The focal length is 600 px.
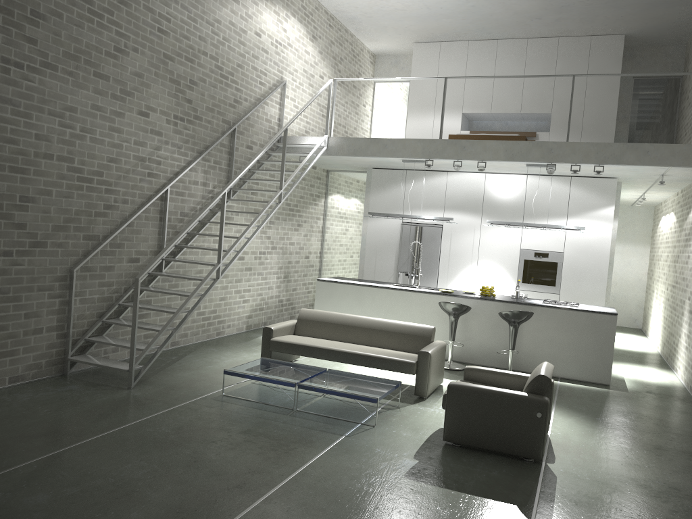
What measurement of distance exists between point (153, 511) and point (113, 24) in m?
5.24

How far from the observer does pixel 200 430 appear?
16.4ft

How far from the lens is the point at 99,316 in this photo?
677 cm

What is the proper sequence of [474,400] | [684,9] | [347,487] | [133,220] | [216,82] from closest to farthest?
[347,487] → [474,400] → [133,220] → [216,82] → [684,9]

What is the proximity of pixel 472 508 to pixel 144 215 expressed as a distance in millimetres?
5181

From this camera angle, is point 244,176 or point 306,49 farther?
point 306,49

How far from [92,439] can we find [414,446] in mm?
2579

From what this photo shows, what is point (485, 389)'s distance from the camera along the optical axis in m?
5.04

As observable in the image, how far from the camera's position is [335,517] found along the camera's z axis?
12.1 ft

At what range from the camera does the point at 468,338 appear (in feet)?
28.5

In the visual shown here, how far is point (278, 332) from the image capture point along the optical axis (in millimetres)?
7361

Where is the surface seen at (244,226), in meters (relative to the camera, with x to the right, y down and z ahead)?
(-1.61, -0.52, 9.47)

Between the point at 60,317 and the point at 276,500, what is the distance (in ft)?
11.9

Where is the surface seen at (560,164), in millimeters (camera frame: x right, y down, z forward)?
(3133, -1386, 8751)

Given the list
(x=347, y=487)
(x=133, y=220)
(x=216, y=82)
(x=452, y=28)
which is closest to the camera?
(x=347, y=487)

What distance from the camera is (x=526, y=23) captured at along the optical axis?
11.4m

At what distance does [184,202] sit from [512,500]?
5639mm

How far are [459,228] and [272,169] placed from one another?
135 inches

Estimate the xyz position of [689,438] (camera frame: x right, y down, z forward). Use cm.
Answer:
(341, 177, 595)

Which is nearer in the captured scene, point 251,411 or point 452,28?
point 251,411

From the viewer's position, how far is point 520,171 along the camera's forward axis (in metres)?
9.91

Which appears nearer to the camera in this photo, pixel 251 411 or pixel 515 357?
pixel 251 411

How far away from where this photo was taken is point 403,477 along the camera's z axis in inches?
173
